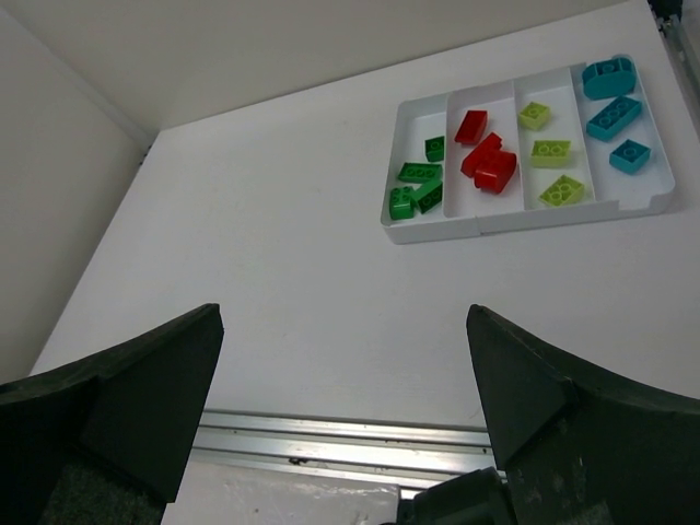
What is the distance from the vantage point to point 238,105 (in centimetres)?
102.7

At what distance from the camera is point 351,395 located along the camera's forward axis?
530mm

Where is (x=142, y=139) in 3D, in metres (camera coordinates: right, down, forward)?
(-0.587, -0.325, 1.153)

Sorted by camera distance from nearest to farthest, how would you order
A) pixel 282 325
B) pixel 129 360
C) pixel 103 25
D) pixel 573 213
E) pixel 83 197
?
pixel 129 360
pixel 573 213
pixel 282 325
pixel 103 25
pixel 83 197

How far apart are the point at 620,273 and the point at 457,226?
0.197 metres

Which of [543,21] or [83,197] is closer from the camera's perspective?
[543,21]

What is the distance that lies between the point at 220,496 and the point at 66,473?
52.6 centimetres

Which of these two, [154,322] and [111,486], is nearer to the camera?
[111,486]

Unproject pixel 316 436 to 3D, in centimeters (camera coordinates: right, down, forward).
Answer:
(-5.3, 21.8, 52.7)

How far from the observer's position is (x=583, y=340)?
45.9 cm

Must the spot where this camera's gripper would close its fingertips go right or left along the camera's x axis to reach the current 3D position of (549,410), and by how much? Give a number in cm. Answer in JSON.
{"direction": "right", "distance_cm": 4.4}

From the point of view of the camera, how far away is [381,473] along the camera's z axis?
0.474m

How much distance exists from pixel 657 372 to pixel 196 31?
96.8 cm

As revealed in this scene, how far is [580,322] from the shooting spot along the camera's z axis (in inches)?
18.50

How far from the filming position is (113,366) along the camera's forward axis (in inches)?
3.49

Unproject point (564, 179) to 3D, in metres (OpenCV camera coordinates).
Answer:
(0.262, -0.102, 0.545)

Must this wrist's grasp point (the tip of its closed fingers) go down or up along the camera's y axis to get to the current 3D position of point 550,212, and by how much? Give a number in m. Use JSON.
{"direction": "up", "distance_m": 0.076}

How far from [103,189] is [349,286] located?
30.20 inches

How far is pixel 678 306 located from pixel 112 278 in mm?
930

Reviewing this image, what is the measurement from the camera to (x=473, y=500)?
0.303 meters

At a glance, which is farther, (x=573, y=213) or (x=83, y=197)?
(x=83, y=197)

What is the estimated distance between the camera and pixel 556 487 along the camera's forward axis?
8.3 cm

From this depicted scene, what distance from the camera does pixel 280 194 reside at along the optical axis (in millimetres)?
791

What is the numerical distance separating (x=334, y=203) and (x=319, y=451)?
384 mm

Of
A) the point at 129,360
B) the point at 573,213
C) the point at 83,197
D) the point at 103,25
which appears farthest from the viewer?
the point at 83,197

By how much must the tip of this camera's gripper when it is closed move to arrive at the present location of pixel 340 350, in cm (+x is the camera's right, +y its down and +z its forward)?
(-1.9, 10.1, 41.9)

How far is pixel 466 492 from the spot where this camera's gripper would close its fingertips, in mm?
238
